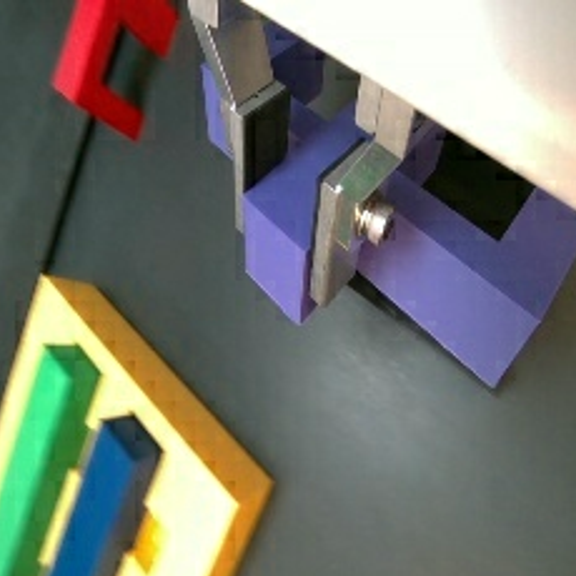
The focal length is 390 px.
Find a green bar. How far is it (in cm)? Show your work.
Position in the image: (51, 434)
Endpoints: (3, 486), (52, 503)
Size in the image = sqrt((52 - 3)^2 + (503 - 486)^2) = 52 px
Real size ≈ 3.9 cm
Depth = focal length * real size / size in the image = 390 * 3.9 / 52 = 29.2 cm
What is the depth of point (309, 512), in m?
0.277
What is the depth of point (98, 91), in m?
0.322
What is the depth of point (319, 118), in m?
0.176
